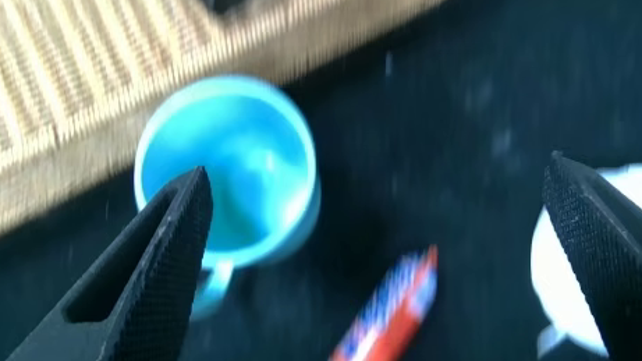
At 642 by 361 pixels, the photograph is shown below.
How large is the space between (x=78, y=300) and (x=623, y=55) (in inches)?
13.18

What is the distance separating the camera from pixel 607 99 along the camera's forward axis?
282 mm

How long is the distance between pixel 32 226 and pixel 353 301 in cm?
21.0

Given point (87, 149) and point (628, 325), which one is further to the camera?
point (87, 149)

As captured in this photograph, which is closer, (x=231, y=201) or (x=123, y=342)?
(x=123, y=342)

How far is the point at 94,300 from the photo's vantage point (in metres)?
0.080

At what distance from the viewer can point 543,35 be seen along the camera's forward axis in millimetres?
293

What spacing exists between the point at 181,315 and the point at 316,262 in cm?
18.3

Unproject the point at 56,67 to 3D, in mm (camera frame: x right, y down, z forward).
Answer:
(-173, -74, 303)

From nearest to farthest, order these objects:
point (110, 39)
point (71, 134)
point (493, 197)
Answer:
1. point (71, 134)
2. point (493, 197)
3. point (110, 39)

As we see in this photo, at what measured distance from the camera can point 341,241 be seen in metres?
0.280

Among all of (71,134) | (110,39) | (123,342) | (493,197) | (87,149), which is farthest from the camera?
(110,39)

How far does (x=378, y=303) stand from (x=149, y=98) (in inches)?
6.48

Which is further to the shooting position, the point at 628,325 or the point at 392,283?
the point at 392,283

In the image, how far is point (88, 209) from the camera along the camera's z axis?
29.4cm

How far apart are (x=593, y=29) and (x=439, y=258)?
0.184 metres

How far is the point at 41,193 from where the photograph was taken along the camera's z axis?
0.275 metres

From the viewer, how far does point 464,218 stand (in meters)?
0.277

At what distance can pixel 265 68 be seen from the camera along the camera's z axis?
0.272 m

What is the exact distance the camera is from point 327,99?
0.297 metres

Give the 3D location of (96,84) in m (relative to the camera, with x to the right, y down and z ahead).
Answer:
(-0.145, -0.062, 0.299)

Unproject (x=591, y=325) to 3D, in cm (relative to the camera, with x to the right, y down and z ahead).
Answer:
(15.9, 8.5, 25.3)

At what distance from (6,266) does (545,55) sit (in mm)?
373
